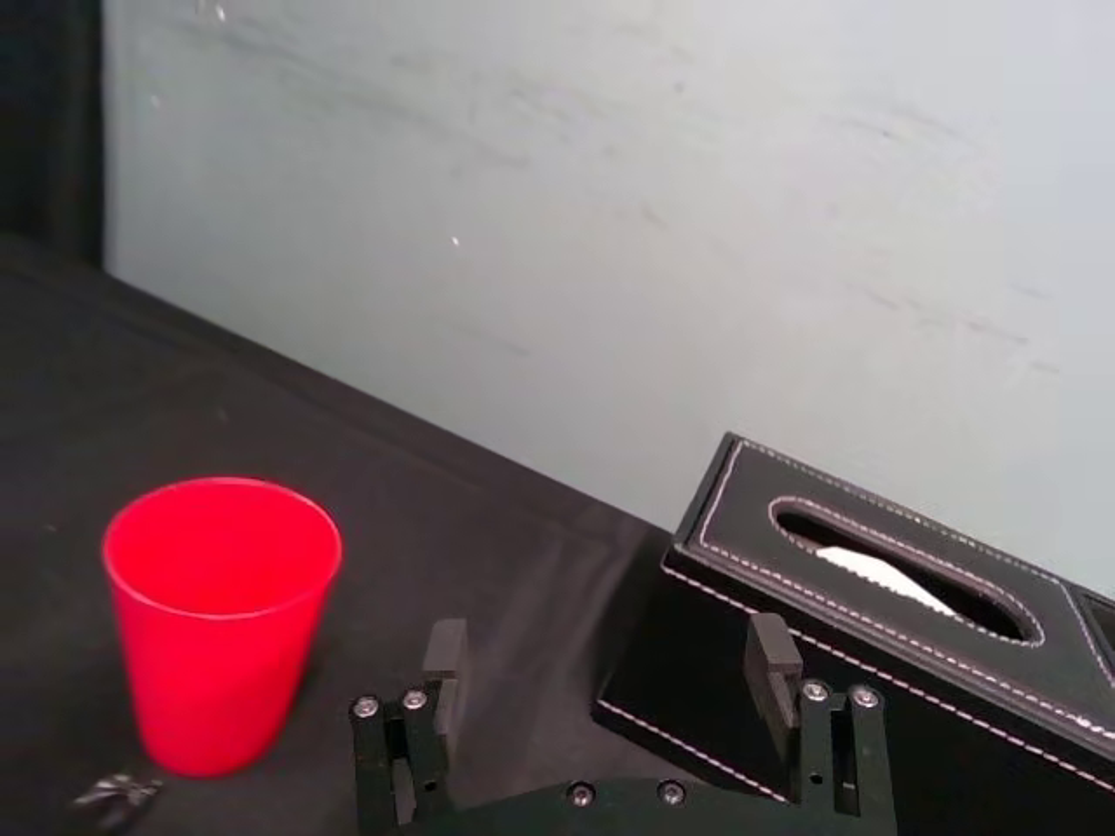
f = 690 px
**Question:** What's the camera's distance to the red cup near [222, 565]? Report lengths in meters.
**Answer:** Close to 0.242 m.

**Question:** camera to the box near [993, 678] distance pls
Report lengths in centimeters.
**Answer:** It's about 23.1 cm away.

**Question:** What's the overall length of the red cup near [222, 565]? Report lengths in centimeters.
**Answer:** I make the red cup near [222, 565] about 9.2 cm.

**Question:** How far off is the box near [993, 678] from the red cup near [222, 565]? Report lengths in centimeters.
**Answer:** It's about 27.0 cm.

